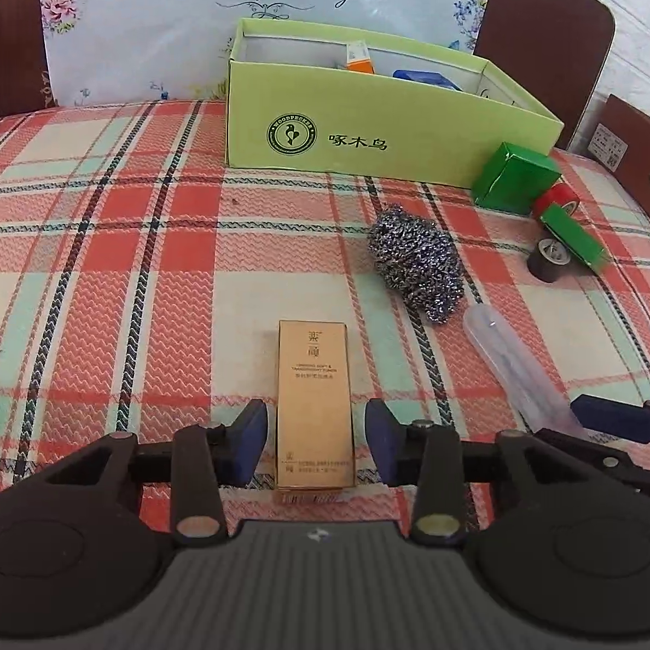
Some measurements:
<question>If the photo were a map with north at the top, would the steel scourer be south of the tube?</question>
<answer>no</answer>
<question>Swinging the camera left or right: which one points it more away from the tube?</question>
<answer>left</answer>
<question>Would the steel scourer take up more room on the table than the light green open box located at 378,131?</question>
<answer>no</answer>
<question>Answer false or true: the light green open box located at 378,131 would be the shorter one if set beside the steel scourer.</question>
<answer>false</answer>
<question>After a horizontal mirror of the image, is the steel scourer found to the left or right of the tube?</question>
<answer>right</answer>
